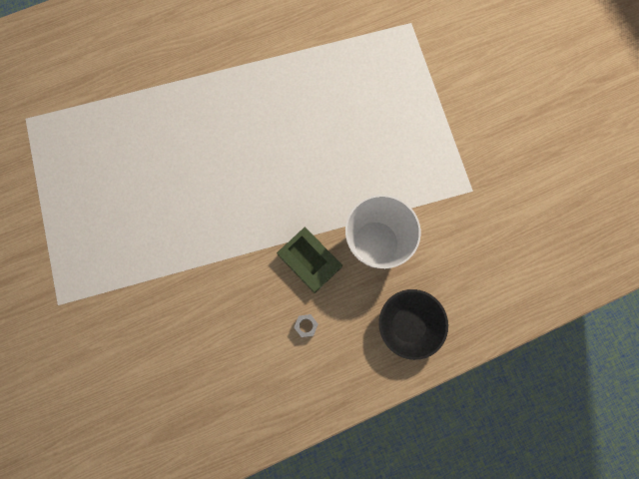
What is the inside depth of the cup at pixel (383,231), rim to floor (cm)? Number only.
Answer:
6.6
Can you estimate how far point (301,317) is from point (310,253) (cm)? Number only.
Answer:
8.2
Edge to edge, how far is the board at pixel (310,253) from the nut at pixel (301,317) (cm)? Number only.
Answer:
2.7
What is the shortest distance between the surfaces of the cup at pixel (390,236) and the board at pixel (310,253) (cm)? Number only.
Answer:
2.0
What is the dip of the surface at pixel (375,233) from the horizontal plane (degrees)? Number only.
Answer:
0
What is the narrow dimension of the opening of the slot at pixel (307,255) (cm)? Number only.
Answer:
2.4
